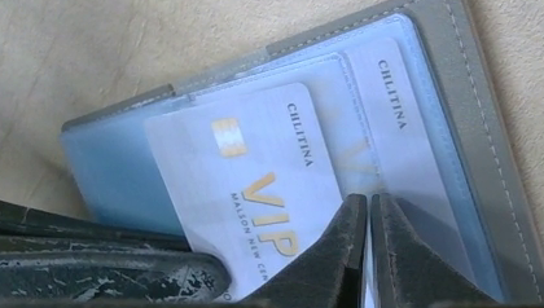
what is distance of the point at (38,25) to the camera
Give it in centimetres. around 22.6 centimetres
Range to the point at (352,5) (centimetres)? around 14.7 centimetres
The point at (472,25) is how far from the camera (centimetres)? around 12.7 centimetres
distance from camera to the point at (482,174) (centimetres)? around 13.4 centimetres
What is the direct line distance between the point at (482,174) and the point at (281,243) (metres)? around 0.063 metres
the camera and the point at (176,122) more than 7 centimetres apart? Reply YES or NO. YES
